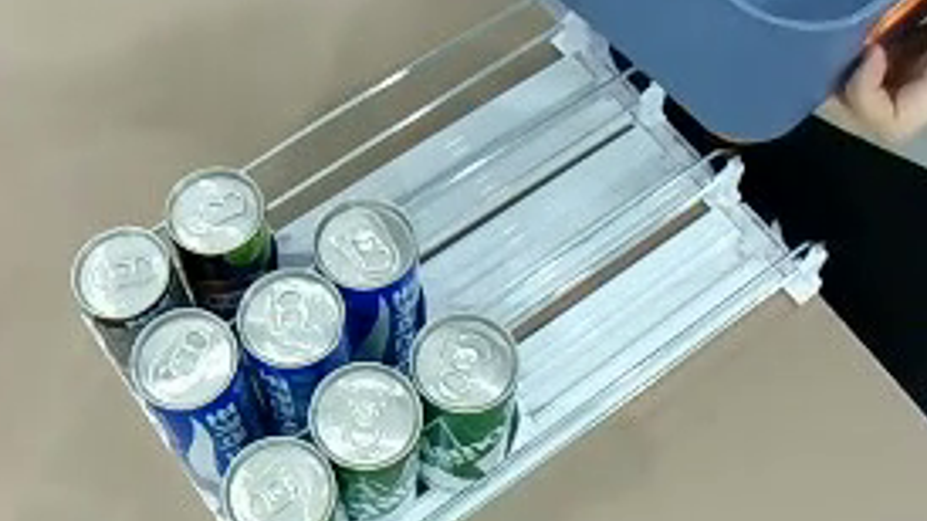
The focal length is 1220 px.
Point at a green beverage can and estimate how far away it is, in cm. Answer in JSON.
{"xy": [367, 414], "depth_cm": 55.5}
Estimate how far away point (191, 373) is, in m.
0.563
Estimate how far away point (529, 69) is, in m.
0.801
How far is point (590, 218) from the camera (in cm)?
75.0
